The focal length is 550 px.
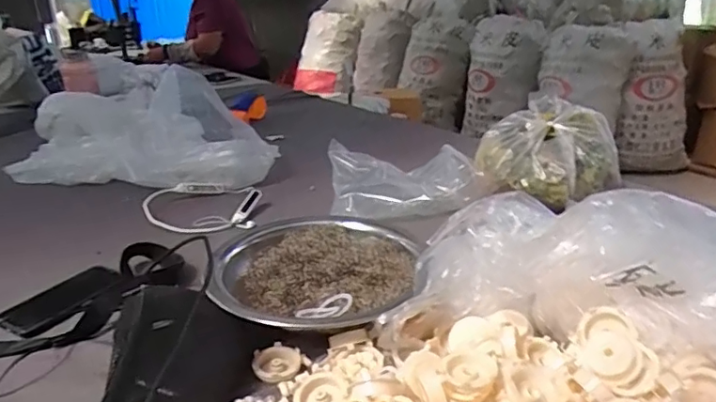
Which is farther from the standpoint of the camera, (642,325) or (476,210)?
(476,210)

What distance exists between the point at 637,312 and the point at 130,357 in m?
0.511

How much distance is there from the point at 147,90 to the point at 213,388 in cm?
120.9

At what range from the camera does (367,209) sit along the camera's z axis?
1.058 m

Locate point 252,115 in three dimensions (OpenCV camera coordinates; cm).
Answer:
(-35.1, -28.5, 184.2)

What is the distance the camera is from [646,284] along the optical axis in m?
0.547

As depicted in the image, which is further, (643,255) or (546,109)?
(546,109)

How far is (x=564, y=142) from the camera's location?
1027mm

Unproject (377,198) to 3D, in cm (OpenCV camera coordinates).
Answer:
(3.7, -0.4, 105.8)

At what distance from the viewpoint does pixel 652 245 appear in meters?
0.550

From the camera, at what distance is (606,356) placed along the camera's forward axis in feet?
1.746

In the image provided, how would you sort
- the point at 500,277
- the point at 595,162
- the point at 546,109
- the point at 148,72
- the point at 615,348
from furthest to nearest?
the point at 148,72 > the point at 546,109 > the point at 595,162 > the point at 500,277 > the point at 615,348

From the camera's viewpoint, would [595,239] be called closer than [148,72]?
Yes

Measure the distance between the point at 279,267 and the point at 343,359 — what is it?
20.6 centimetres

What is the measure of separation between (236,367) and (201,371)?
0.181 feet

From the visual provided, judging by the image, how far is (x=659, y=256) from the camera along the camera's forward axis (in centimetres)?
54.8

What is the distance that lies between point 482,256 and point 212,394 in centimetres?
34.2

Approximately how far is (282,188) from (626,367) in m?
0.798

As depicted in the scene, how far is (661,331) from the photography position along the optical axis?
56.2 cm

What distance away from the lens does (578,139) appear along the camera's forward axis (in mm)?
1055

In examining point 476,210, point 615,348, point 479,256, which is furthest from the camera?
point 476,210

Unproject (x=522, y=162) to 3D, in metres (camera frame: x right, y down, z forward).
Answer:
(0.312, -0.072, 1.049)

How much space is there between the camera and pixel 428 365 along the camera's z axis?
55.8cm
